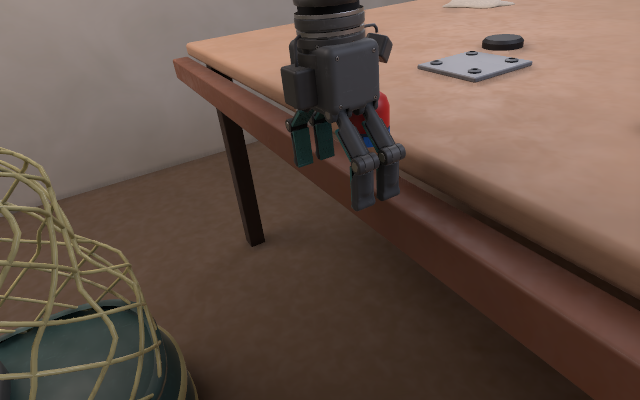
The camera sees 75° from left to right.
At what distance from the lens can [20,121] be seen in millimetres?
1932

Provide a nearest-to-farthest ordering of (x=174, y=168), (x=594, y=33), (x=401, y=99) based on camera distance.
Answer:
(x=401, y=99) < (x=594, y=33) < (x=174, y=168)

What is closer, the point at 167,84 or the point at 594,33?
the point at 594,33

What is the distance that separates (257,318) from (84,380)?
513 mm

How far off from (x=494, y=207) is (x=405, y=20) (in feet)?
3.378

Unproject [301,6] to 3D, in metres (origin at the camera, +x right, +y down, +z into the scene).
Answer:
(-0.016, -0.166, 0.360)

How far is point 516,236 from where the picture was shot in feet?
5.053

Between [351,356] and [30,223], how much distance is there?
5.533 ft

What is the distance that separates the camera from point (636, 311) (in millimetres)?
309

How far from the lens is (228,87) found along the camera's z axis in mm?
957

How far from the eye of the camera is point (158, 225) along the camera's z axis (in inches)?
72.63

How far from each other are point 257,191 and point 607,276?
1.780 metres

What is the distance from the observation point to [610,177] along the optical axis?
39.6 cm

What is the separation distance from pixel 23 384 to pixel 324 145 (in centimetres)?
90.3

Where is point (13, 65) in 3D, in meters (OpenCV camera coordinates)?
(-1.340, -0.588, 1.837)

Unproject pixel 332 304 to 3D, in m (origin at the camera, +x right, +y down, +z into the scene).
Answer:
(0.040, 0.332, 1.336)

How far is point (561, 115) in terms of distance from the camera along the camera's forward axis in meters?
0.533

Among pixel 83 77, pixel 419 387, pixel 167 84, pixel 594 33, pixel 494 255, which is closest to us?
pixel 494 255

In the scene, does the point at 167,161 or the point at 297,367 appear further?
the point at 167,161

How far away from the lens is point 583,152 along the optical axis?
0.443m

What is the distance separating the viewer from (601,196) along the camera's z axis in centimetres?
37.0

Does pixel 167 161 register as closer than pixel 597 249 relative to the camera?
No

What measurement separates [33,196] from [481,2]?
2.165 metres
